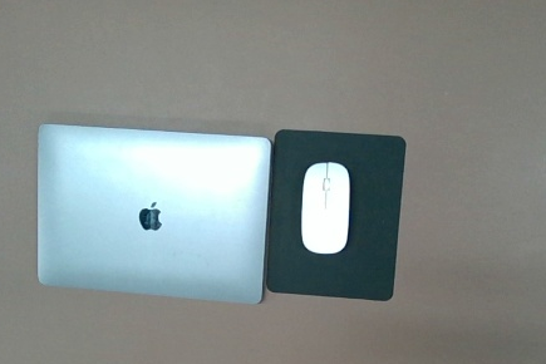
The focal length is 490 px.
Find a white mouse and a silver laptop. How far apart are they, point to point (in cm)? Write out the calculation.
White mouse: at (325, 191), depth ≈ 60.6 cm
Silver laptop: at (147, 211), depth ≈ 62.3 cm
Difference across the image ≈ 22.9 cm
Depth difference = 62.3 − 60.6 = 1.7 cm
Total distance = √(difference across the image² + depth difference²) = √(22.9² + 1.7²) = 23.0 cm
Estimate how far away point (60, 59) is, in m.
0.616
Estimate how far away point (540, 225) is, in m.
0.605
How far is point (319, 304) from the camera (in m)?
0.633
